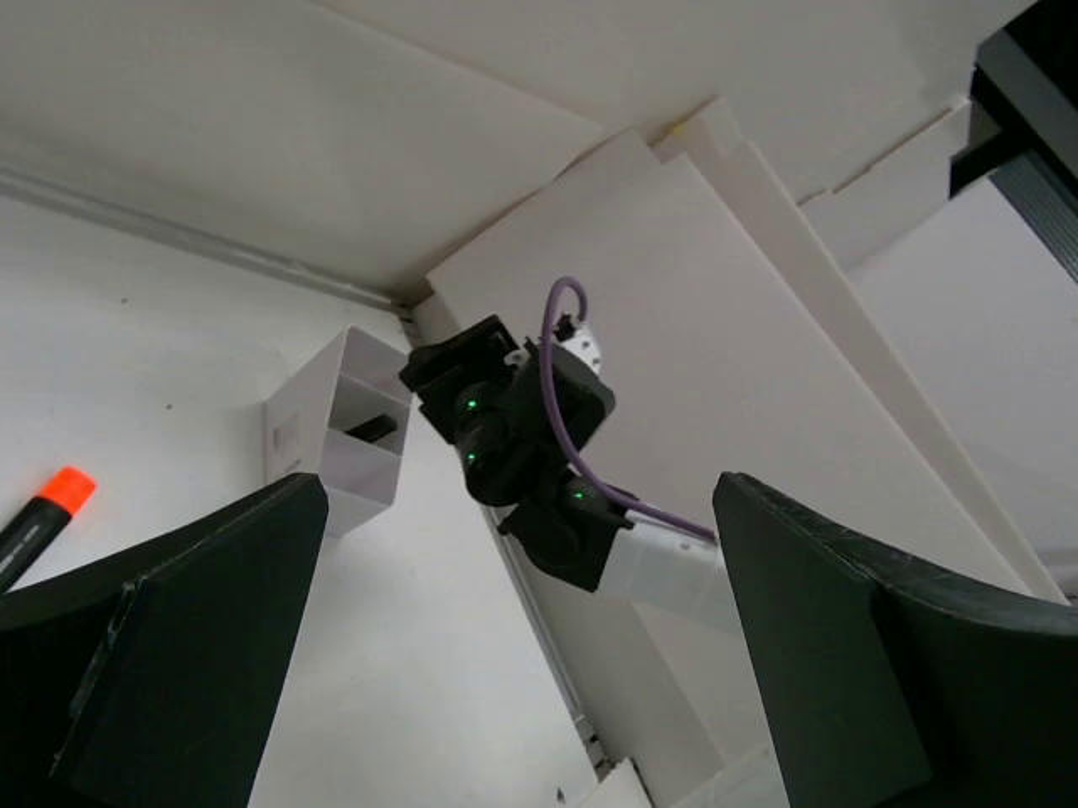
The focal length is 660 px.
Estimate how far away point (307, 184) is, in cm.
73.9
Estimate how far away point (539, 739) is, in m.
0.749
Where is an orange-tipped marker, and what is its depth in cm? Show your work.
Position in the image: (41, 514)
Endpoints: (18, 510), (52, 541)
Span in pixels = √((52 - 18)² + (541 - 510)²) = 46 px
Real span ≈ 2.8 cm
Depth = focal length · real span / span in pixels = 660 · 2.8 / 46 = 40.2 cm
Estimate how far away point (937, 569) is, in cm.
8.8
